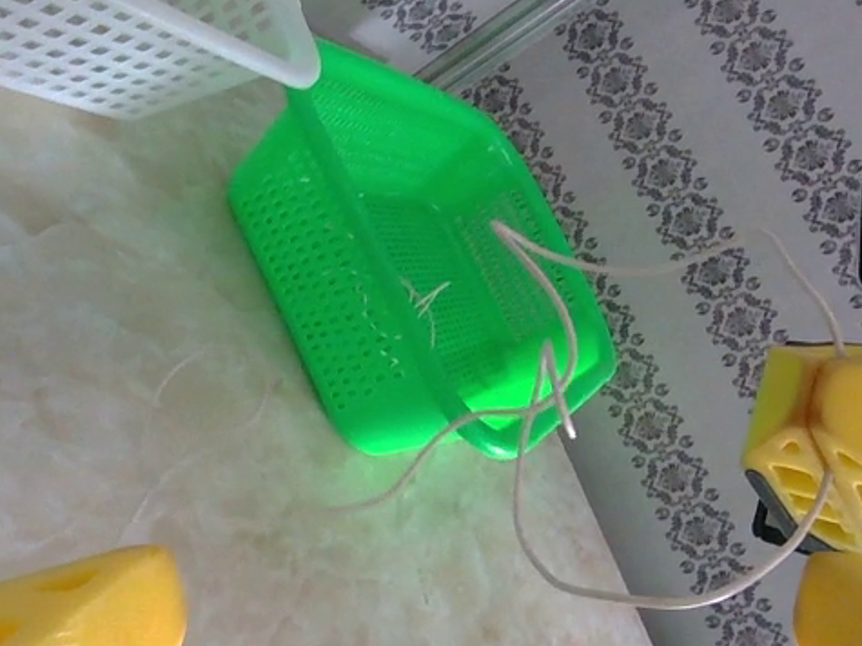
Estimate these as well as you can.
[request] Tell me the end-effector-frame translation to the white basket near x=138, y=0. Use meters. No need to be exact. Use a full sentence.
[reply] In the gripper's own frame, the offset from the fingertips to the white basket near x=138, y=0 is 0.13 meters left, 0.07 meters up and 0.22 meters forward.
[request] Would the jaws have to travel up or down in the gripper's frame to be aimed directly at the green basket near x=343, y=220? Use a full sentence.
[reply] To aim directly at the green basket near x=343, y=220, the end effector must shift, in its own frame, down.
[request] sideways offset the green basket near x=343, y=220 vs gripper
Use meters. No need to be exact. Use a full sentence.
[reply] To be in line with the green basket near x=343, y=220, the fingertips should slide 0.08 meters left.
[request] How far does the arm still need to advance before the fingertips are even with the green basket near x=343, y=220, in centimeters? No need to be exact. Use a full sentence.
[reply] The approach-axis offset between the TCP and the green basket near x=343, y=220 is 29 centimeters.
